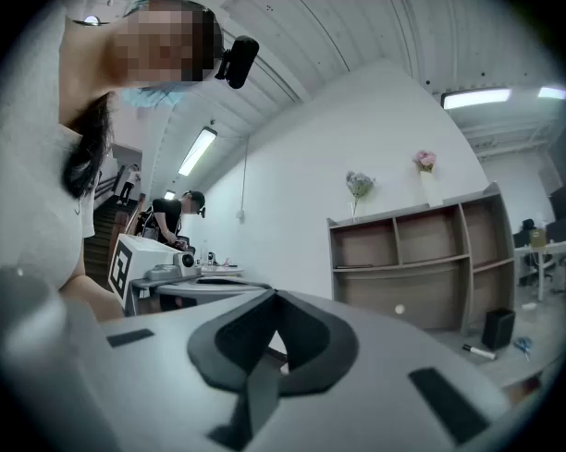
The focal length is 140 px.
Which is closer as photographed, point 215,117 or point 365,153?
point 365,153

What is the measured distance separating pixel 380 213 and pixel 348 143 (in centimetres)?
54.6

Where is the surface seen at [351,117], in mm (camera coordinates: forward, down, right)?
(848, -829, 529)

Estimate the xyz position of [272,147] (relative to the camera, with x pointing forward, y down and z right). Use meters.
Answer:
(1.378, -0.842, -0.114)

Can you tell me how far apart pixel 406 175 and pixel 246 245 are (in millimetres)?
1375

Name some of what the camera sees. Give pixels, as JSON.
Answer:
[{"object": "marker", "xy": [478, 351]}, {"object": "black box", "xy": [498, 329]}, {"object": "scissors", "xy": [522, 344]}]

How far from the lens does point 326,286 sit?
0.812 metres

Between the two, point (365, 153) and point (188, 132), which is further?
point (188, 132)

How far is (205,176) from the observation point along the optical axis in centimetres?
256.5

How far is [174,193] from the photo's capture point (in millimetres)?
2705

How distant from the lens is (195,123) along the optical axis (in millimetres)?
1465

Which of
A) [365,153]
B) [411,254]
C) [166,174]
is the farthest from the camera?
[166,174]

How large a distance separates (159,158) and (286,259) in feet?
9.200

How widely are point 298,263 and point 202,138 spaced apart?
1.744 m

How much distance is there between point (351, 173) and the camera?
723 millimetres

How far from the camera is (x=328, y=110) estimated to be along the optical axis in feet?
3.262

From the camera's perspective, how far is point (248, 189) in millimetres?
1506

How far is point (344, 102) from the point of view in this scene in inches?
35.56
